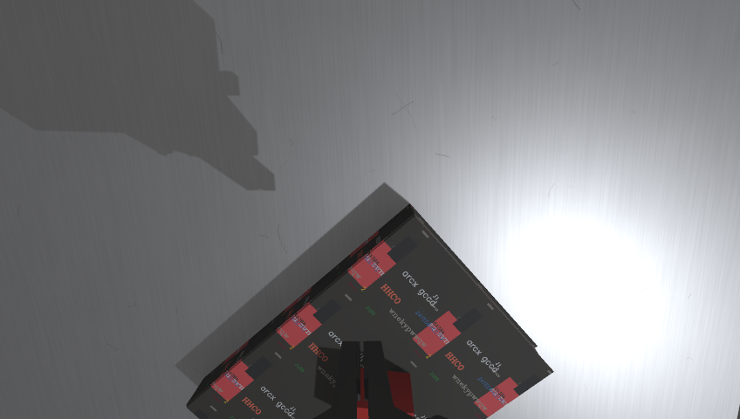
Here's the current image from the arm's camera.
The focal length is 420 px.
distance camera the book at (395, 310)
Tell me briefly.
The range from the camera to the book at (395, 310) is 10 in.

What's the straight distance from pixel (142, 378) over to the book at (395, 310)? Tell me briefly.
The direct distance between pixel (142, 378) and the book at (395, 310) works out to 8 in.

How far apart are pixel (278, 62) and pixel (170, 136) in real space, point to point? Tell me briefly.
The 3D distance between pixel (278, 62) and pixel (170, 136) comes to 3 in.

depth of pixel (170, 136)
Tell me briefly.
In camera coordinates, pixel (170, 136) has a depth of 10 in.

